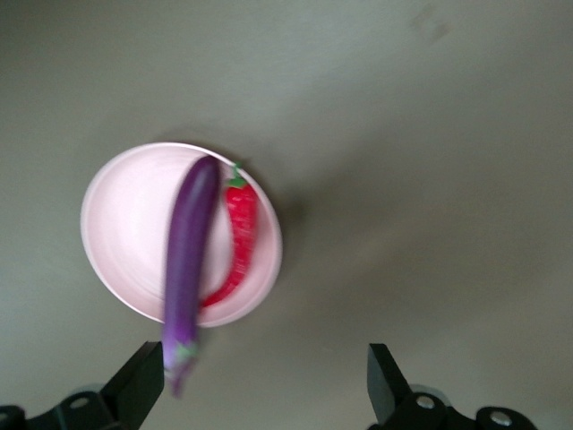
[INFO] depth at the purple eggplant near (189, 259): 33 centimetres
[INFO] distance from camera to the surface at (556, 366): 40 centimetres
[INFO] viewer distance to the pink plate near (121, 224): 36 centimetres
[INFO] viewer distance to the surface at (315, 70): 31 centimetres
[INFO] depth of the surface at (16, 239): 39 centimetres
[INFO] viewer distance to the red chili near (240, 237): 34 centimetres
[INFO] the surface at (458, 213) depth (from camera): 34 centimetres
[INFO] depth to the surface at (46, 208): 37 centimetres
